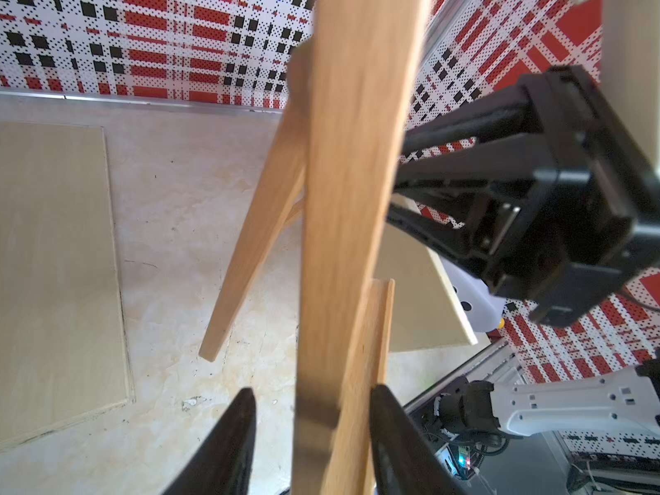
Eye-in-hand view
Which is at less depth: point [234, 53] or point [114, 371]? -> Point [114, 371]
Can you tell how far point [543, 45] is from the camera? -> About 608 millimetres
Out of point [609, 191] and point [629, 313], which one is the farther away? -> Point [629, 313]
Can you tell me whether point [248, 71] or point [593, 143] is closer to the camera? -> Point [593, 143]
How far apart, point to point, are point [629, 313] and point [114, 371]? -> About 894 millimetres
